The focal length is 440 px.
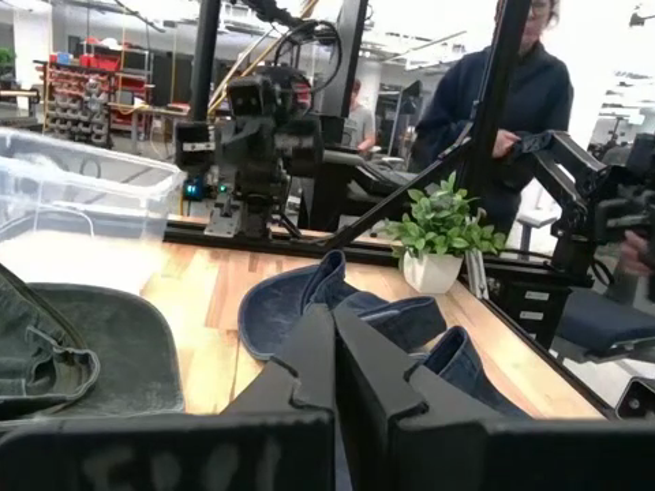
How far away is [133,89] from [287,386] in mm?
4347

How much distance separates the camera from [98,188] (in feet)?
1.372

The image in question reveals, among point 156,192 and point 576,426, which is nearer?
point 576,426

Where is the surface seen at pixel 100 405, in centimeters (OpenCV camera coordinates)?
(-18.5, 13.0, 34.3)

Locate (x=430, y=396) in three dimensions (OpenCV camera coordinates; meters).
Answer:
(0.015, 0.022, 0.065)

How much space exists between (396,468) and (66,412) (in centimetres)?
34.8

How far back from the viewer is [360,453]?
78 mm

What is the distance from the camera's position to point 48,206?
0.420m

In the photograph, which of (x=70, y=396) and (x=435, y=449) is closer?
(x=435, y=449)

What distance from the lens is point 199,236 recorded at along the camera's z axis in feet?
2.359

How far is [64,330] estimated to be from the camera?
395 millimetres

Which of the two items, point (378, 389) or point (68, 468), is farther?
point (378, 389)

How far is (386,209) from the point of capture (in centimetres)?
82.9

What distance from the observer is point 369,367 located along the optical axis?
0.075m

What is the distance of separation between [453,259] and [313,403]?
2.318 ft

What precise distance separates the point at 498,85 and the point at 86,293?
714 mm

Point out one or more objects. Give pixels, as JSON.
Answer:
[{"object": "person", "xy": [511, 94]}]

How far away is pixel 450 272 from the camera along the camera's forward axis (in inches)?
29.20
